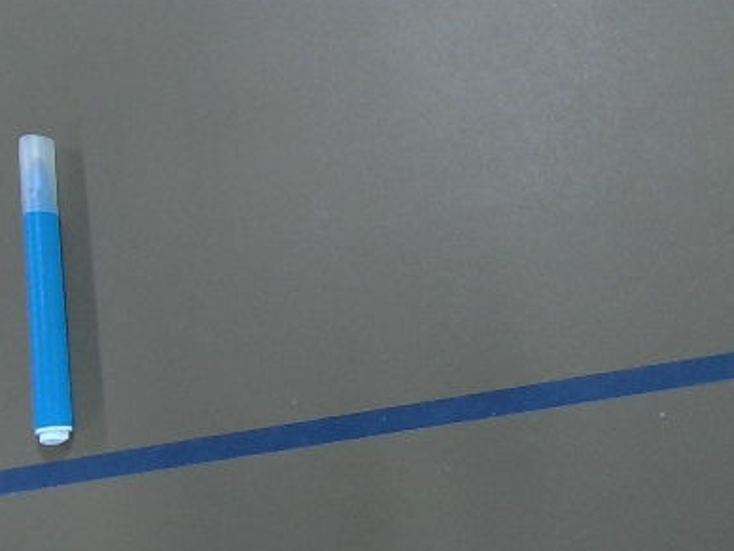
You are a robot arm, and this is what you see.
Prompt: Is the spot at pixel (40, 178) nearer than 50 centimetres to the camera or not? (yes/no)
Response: yes

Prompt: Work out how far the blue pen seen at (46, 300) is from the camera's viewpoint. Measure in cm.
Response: I'd estimate 35.7 centimetres.

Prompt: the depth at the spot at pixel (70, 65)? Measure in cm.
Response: Looks like 39.4 centimetres.

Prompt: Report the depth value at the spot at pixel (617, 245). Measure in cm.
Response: I'd say 35.4 centimetres.

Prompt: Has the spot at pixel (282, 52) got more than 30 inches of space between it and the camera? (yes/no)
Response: no

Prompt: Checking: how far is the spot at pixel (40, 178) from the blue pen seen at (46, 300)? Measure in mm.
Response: Looks like 54 millimetres.

